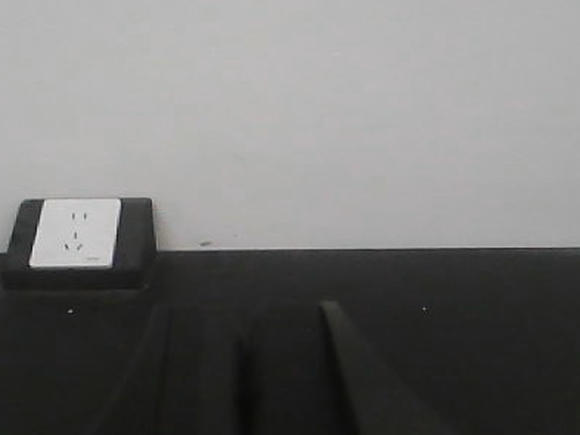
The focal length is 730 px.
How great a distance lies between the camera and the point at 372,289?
756mm

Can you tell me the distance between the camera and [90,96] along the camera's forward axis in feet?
2.496

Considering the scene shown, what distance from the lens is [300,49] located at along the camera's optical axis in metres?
0.744

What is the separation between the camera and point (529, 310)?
2.362 feet

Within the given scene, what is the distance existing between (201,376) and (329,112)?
689 millimetres

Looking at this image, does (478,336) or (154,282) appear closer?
(478,336)

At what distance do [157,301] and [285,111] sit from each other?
0.240m

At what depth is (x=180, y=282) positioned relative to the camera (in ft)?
2.526

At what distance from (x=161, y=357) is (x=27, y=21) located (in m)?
0.711

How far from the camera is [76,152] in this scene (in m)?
0.786

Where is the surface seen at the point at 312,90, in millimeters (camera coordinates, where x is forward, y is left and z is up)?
(762, -23, 134)

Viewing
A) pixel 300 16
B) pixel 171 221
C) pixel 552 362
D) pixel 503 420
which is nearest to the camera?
pixel 503 420

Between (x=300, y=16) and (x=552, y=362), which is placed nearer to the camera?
(x=552, y=362)

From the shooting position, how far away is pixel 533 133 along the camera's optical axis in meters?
0.784

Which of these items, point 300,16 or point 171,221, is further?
point 171,221

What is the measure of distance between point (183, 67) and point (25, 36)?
6.60 inches

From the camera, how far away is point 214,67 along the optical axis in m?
0.750

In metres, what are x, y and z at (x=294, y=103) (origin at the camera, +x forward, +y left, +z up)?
(0.767, -0.005, 0.121)

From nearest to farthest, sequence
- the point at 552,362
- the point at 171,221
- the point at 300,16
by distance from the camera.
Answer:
1. the point at 552,362
2. the point at 300,16
3. the point at 171,221

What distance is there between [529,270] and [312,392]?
734mm

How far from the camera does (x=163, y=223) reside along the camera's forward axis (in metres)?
0.823

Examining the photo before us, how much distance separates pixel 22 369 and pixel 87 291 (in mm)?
134

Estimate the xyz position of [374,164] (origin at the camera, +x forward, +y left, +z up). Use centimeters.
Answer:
(79.7, -9.1, 5.8)
